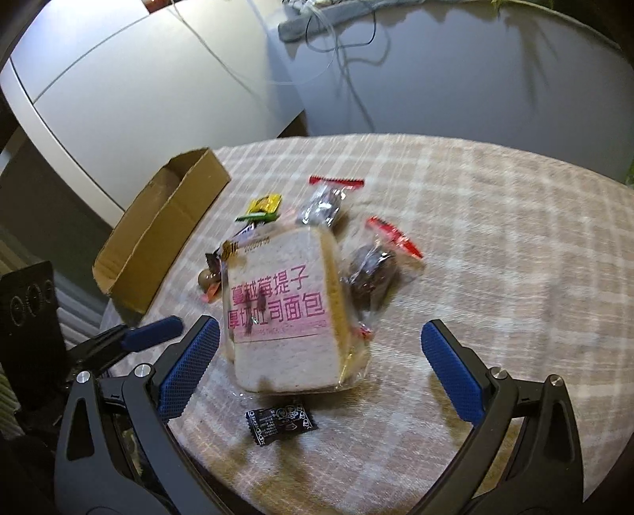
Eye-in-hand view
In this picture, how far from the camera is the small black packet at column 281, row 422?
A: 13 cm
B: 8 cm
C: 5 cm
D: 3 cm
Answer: A
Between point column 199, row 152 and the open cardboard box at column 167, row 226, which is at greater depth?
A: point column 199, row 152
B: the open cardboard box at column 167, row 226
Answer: A
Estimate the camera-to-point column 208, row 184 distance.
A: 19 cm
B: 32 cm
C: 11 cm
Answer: B
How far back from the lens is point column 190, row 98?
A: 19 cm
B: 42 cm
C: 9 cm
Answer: B
